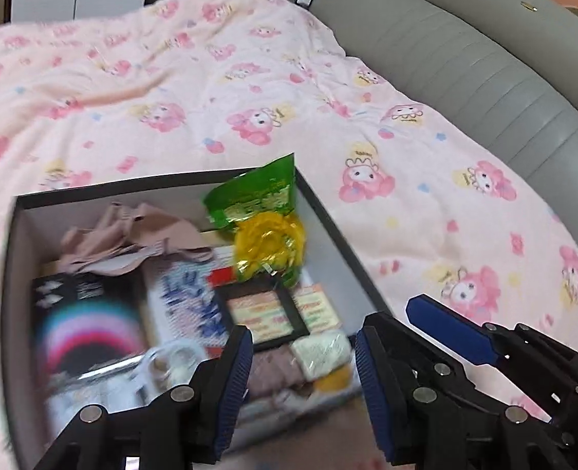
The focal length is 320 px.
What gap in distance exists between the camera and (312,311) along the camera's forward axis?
307mm

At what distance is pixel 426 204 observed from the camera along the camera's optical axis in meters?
0.39

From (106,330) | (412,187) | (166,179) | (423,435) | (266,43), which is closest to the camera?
(423,435)

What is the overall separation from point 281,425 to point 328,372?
0.06m

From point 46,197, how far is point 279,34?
72.1 cm

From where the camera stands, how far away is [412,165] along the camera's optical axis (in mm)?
432

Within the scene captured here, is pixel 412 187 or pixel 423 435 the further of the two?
pixel 412 187

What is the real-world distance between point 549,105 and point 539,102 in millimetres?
25

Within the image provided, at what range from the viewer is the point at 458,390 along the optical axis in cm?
8.5

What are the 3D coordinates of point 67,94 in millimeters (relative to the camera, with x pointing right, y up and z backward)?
(-393, 255, -422)

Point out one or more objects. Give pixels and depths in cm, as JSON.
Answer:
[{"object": "grey padded headboard", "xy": [509, 89], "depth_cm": 50.0}, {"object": "dark-rimmed box", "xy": [150, 185], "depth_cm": 27.2}, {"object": "beige cloth", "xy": [134, 238], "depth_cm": 27.1}, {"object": "pink cartoon-print bedspread", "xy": [201, 73], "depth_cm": 55.8}, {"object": "small black-framed card", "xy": [263, 315], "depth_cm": 28.4}]

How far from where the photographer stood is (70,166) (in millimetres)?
355

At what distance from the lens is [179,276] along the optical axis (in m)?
0.29

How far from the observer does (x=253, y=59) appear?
597 millimetres

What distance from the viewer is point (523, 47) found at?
48.2cm

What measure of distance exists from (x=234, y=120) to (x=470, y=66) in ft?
1.78

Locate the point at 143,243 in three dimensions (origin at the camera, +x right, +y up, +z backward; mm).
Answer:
(-138, -6, -278)

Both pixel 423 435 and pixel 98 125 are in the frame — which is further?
pixel 98 125
